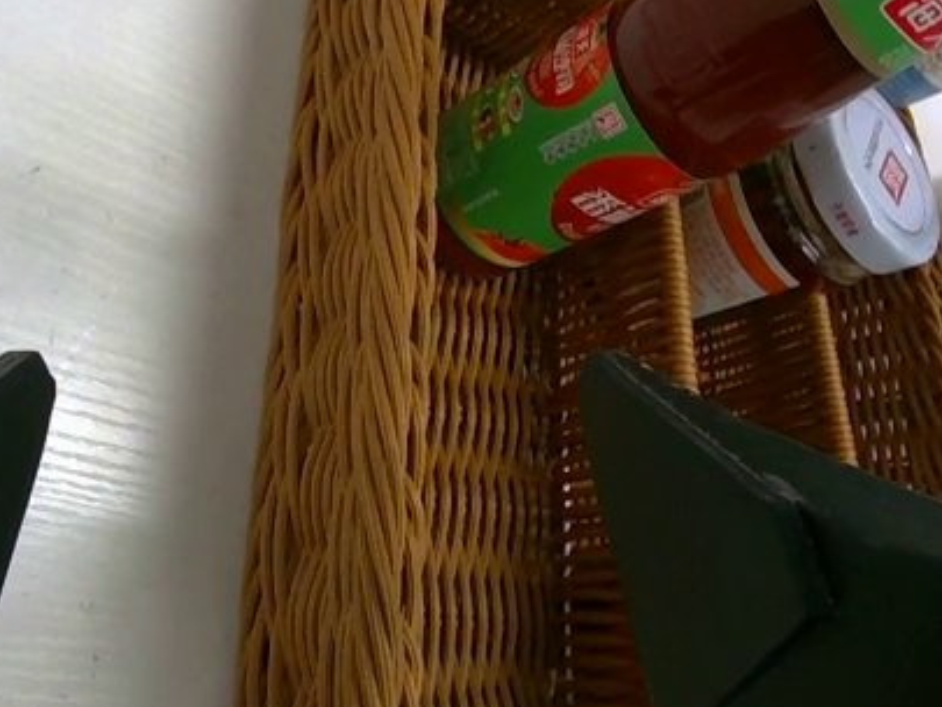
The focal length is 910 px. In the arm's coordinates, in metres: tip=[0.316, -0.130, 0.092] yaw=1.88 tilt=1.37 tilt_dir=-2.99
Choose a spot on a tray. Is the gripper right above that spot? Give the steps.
Tray: at (440, 647)
Where the gripper would land: (108, 461)
Offset right in the picture ≈ 0.092 m
Offset up in the picture ≈ -0.038 m
Picture right, in the arm's axes = (cos(yaw), sin(yaw)) = (cos(1.88), sin(1.88)) = (-0.304, 0.953)
Picture up, in the arm's axes = (-sin(yaw), cos(yaw)) = (-0.953, -0.304)
Move = offset right × picture right + offset up × picture up = 0.092 × (-0.304, 0.953) + (-0.038) × (-0.953, -0.304) = (0.008, 0.099) m
New position = tip + move = (0.316, -0.130) + (0.008, 0.099) = (0.324, -0.031) m
Length of the move = √(0.008² + 0.099²) = 0.099 m
Lined up (within 0.02 m)? 0.099 ≥ 0.02, so no
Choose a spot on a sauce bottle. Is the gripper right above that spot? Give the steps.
Sauce bottle: at (678, 84)
Where the gripper would land: (108, 461)
Offset right in the picture ≈ 0.080 m
Offset up in the picture ≈ 0.077 m
Picture right, in the arm's axes = (cos(yaw), sin(yaw)) = (cos(1.88), sin(1.88)) = (-0.304, 0.953)
Picture up, in the arm's axes = (-sin(yaw), cos(yaw)) = (-0.953, -0.304)
Move = offset right × picture right + offset up × picture up = 0.080 × (-0.304, 0.953) + 0.077 × (-0.953, -0.304) = (-0.098, 0.053) m
New position = tip + move = (0.316, -0.130) + (-0.098, 0.053) = (0.218, -0.077) m
Length of the move = √((-0.098)² + 0.053²) = 0.111 m
Lined up (within 0.02 m)? 0.111 ≥ 0.02, so no
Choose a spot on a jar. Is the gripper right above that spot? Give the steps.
Jar: at (838, 205)
Where the gripper would land: (108, 461)
Offset right in the picture ≈ 0.161 m
Offset up in the picture ≈ 0.074 m
Picture right, in the arm's axes = (cos(yaw), sin(yaw)) = (cos(1.88), sin(1.88)) = (-0.304, 0.953)
Picture up, in the arm's axes = (-sin(yaw), cos(yaw)) = (-0.953, -0.304)
Move = offset right × picture right + offset up × picture up = 0.161 × (-0.304, 0.953) + 0.074 × (-0.953, -0.304) = (-0.119, 0.131) m
New position = tip + move = (0.316, -0.130) + (-0.119, 0.131) = (0.197, 0.001) m
Length of the move = √((-0.119)² + 0.131²) = 0.177 m
Lined up (within 0.02 m)? 0.177 ≥ 0.02, so no
